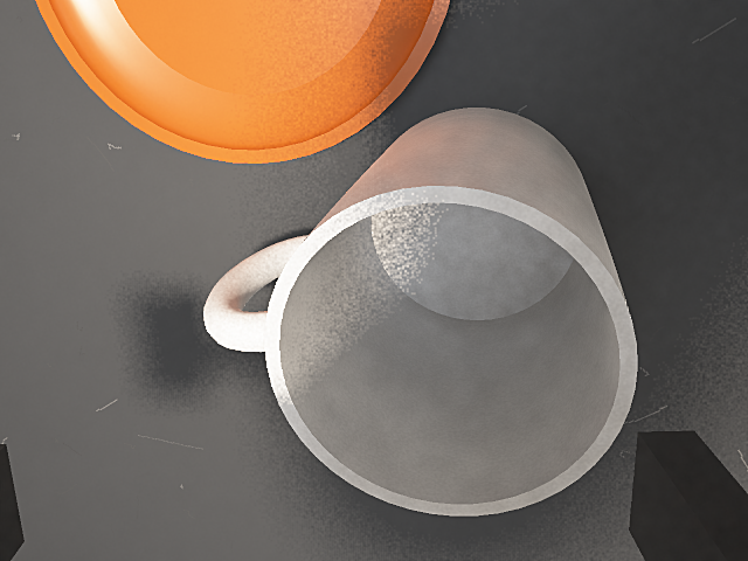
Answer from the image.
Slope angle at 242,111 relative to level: 19°
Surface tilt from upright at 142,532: 90°
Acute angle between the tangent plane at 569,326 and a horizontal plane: 89°
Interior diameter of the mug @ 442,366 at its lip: 7.2 centimeters
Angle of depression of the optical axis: 65°
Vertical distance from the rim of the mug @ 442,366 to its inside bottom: 9.4 centimeters
